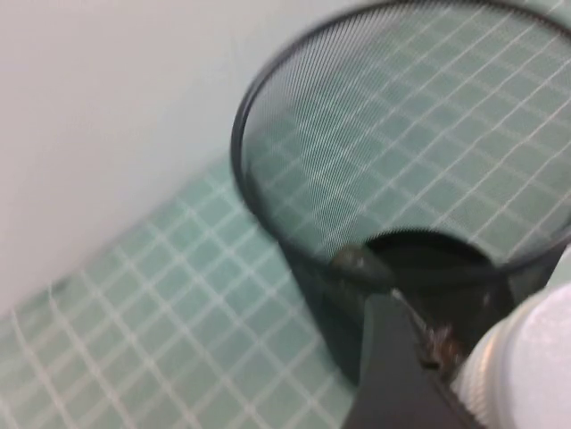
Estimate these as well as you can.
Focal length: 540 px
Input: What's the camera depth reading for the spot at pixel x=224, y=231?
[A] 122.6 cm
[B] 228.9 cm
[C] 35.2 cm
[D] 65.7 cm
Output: D
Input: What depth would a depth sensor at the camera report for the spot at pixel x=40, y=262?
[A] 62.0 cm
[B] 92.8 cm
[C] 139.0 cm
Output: A
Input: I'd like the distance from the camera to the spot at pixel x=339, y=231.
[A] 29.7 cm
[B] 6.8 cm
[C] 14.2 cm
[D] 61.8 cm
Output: D
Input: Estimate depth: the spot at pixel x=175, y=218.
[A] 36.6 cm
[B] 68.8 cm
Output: B
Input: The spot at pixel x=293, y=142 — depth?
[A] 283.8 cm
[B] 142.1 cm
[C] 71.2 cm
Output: C
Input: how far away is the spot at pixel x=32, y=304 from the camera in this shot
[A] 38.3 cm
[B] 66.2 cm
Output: B
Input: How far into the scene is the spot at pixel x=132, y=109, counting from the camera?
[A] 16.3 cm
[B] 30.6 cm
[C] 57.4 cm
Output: C
